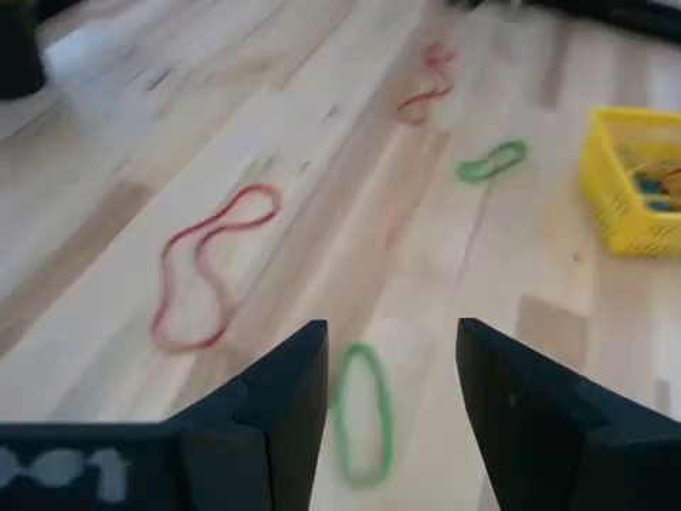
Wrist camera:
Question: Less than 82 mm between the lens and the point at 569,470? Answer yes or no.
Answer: yes

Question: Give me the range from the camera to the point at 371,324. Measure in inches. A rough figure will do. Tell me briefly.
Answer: In this image, the depth of the point at 371,324 is roughly 11 in.

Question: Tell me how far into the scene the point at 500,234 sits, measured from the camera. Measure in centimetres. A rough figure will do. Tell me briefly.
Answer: From where the picture was taken, the point at 500,234 is about 34 cm away.

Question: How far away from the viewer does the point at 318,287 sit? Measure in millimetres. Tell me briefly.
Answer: The z-distance from the camera to the point at 318,287 is 297 mm.

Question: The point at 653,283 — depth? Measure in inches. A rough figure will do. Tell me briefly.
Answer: From where the picture was taken, the point at 653,283 is about 13 in away.

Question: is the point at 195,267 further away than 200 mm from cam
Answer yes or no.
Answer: yes

